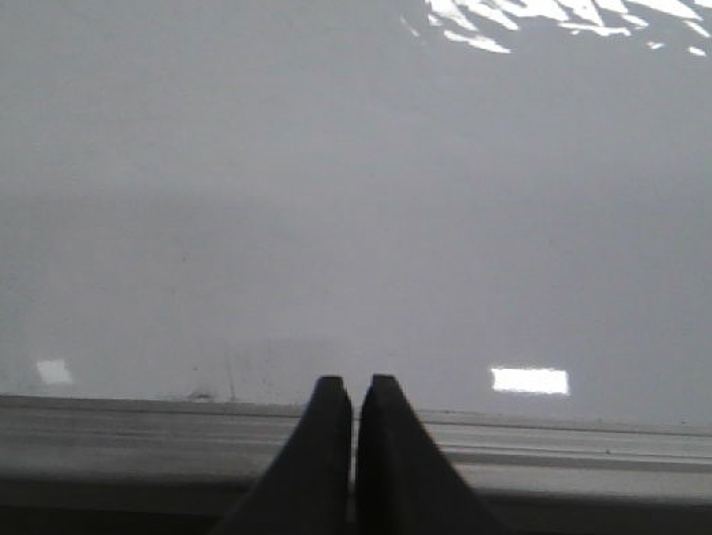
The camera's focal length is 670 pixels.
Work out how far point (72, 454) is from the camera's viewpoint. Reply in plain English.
Measured from the camera, point (72, 454) is 17 cm away.

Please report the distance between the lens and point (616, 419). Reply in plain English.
The z-distance from the camera to point (616, 419) is 17 cm.

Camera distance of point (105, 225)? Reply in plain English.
The camera sees point (105, 225) at a depth of 17 cm.

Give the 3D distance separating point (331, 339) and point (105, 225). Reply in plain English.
The direct distance between point (331, 339) and point (105, 225) works out to 7 cm.

